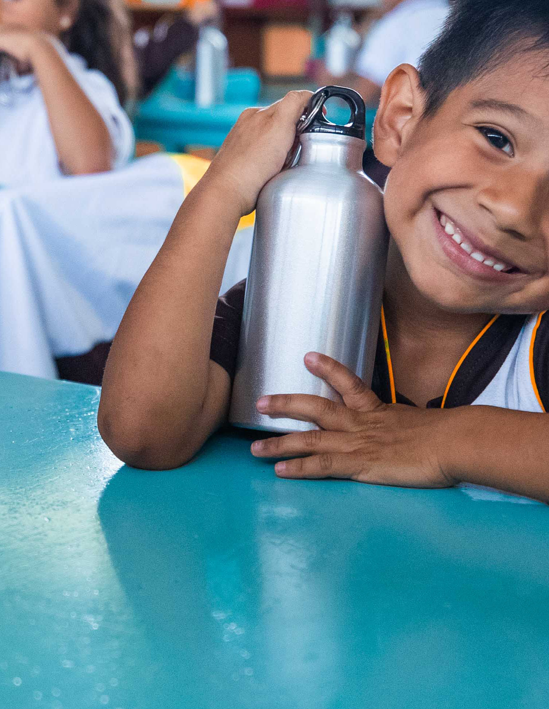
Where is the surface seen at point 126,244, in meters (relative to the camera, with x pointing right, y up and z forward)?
(-0.21, 0.16, 1.73)

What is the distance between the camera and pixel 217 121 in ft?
9.31

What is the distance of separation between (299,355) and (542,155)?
0.23 m

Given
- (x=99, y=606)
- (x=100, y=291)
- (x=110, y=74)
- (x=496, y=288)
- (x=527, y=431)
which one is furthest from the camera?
(x=110, y=74)

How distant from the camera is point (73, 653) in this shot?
1.57 ft

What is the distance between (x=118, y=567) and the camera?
0.56m

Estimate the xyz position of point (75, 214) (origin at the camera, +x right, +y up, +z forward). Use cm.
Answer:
(-28, 20, 168)

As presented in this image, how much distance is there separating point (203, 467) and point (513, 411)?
19 centimetres

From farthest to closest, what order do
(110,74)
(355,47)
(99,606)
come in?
1. (355,47)
2. (110,74)
3. (99,606)

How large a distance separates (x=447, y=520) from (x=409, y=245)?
0.90 ft

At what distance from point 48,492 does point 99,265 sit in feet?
3.52

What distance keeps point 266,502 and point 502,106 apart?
0.34m

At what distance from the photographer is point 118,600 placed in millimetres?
524

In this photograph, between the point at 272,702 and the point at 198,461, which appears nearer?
the point at 272,702

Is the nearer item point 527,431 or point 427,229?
point 527,431

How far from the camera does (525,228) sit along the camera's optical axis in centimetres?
79

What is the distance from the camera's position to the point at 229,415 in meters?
0.78

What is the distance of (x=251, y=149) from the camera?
0.79 meters

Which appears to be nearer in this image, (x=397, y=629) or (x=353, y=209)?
(x=397, y=629)

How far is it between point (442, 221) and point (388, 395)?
140mm

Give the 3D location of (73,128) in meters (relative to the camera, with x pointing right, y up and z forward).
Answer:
(-0.32, 0.36, 1.92)

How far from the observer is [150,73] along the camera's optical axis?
3.17 metres

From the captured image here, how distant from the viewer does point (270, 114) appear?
801 mm
